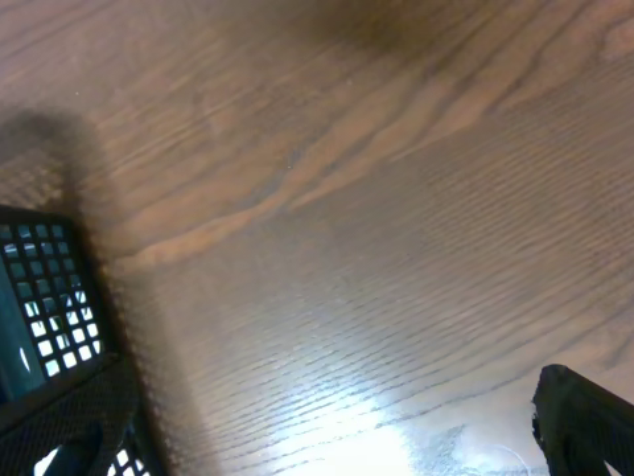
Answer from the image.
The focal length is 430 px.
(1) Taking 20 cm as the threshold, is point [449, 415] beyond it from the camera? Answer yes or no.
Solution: yes
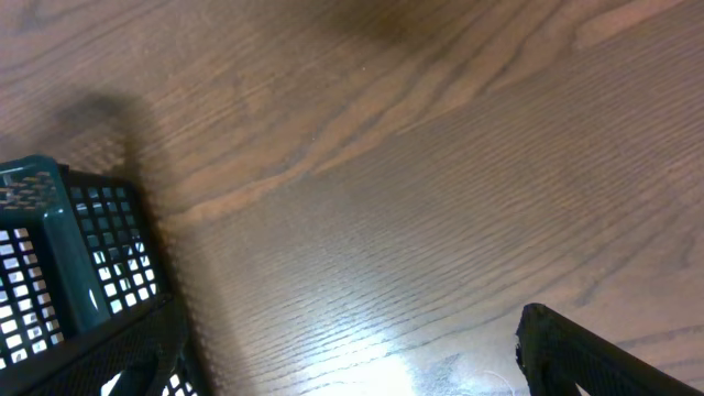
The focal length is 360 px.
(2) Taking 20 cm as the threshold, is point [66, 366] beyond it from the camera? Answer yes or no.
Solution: no
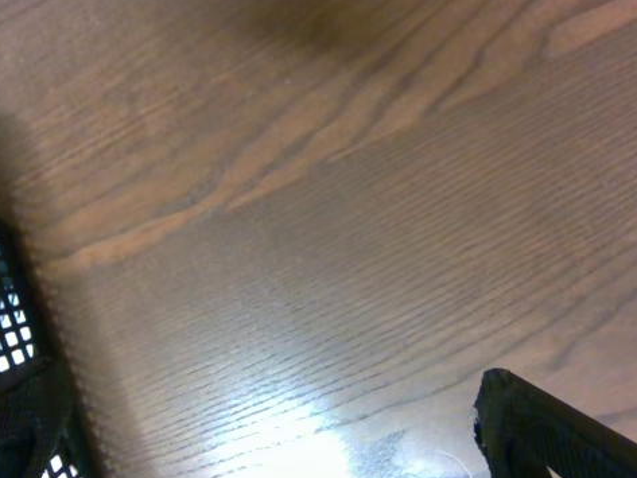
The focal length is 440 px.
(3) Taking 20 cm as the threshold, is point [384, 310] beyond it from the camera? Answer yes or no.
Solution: yes
